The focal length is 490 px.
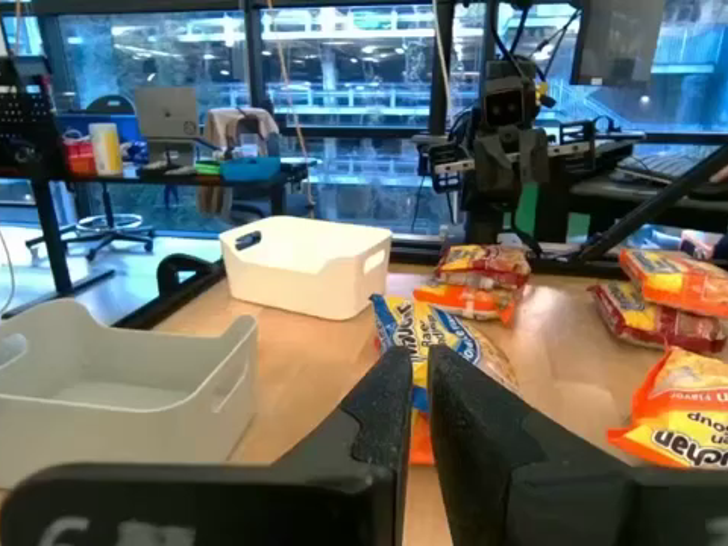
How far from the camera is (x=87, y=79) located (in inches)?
131.10

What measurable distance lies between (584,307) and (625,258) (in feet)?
0.252

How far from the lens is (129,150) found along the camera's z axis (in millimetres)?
2325

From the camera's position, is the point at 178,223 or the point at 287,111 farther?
the point at 178,223

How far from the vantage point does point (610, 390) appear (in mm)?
435

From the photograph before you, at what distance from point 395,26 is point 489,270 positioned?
9.332 feet

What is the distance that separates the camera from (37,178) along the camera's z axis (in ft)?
6.985

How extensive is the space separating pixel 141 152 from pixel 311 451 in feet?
8.409

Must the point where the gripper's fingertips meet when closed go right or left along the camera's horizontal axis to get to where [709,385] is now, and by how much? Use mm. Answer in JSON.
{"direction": "right", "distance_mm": 226}

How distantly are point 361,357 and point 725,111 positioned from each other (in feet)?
10.561

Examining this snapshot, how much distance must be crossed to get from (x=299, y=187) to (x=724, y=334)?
2297 mm

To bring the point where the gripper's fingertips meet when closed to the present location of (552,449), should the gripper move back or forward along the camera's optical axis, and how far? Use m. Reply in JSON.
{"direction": "back", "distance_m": 0.048}

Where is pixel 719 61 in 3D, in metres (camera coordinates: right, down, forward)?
(1.971, -1.174, 2.682)

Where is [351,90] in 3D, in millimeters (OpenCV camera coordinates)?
(-83, -1162, 3131)

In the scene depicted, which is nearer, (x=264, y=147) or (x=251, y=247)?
(x=251, y=247)

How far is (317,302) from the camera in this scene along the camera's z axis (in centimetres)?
56.8

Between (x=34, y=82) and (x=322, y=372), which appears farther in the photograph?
(x=34, y=82)

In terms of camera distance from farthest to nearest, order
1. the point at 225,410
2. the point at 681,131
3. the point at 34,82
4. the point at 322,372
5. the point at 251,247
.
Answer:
1. the point at 681,131
2. the point at 34,82
3. the point at 251,247
4. the point at 322,372
5. the point at 225,410

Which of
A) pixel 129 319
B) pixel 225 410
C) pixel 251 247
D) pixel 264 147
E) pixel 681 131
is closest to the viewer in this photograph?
pixel 225 410

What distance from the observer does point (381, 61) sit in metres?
3.057

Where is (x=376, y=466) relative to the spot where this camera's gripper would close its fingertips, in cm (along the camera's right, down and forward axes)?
(-1.0, 0.2, -5.2)

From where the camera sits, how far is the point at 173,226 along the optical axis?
11.706 feet

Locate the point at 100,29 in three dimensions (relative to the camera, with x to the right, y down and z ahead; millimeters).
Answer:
(-1722, -1592, 3217)

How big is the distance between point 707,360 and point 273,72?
3.230m

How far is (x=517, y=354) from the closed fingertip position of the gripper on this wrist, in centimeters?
42.0

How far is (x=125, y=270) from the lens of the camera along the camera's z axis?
3.236m

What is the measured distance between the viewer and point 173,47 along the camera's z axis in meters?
3.204
